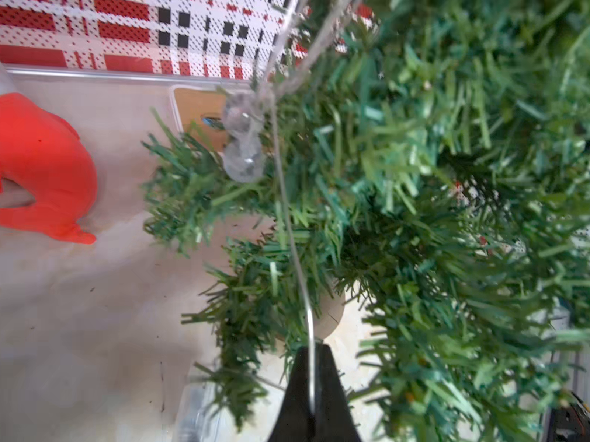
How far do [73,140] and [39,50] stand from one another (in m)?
0.240

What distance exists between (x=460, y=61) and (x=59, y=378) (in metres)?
0.305

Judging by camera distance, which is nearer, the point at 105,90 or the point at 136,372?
the point at 136,372

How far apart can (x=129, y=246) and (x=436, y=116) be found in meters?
0.294

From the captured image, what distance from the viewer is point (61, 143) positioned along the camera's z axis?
0.798 feet

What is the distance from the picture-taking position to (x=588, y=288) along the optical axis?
0.084m

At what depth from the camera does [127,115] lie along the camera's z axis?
0.360 m

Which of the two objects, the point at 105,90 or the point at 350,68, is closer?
the point at 350,68

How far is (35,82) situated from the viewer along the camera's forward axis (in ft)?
1.096

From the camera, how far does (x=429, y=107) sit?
0.243 ft

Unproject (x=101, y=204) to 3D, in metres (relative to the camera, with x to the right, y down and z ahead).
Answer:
(-0.205, -0.016, 0.281)

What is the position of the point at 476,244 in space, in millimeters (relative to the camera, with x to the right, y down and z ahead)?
(85, 10, 111)

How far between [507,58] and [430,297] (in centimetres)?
8.8

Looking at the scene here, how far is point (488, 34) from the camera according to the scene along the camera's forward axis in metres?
0.073

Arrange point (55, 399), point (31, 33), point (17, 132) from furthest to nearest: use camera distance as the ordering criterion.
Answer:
point (31, 33) > point (17, 132) > point (55, 399)

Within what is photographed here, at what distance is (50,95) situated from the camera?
331 millimetres

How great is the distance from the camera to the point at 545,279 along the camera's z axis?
0.292 ft

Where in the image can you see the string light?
(290, 236)
